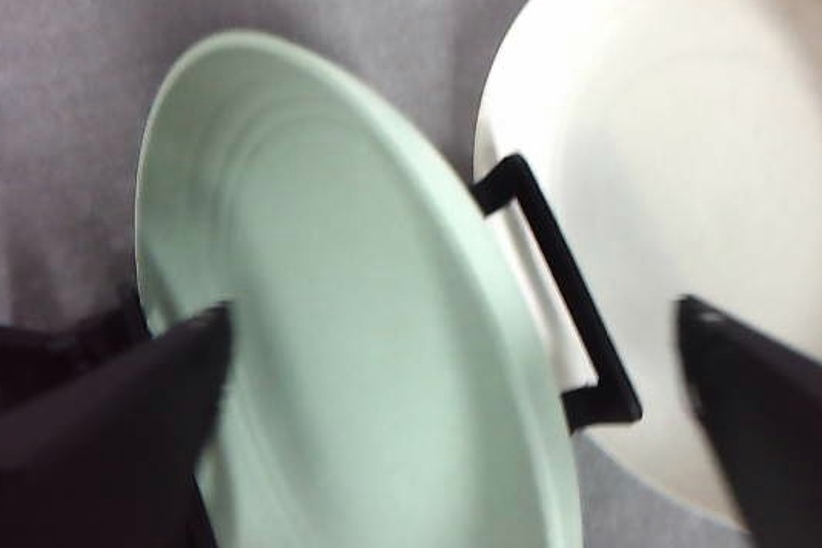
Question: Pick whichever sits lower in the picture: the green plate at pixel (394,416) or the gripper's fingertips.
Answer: The green plate at pixel (394,416).

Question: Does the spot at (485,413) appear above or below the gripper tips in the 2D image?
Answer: Below.

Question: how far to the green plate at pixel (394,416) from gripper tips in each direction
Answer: 17 millimeters to the left, 58 millimeters down and 45 millimeters forward.

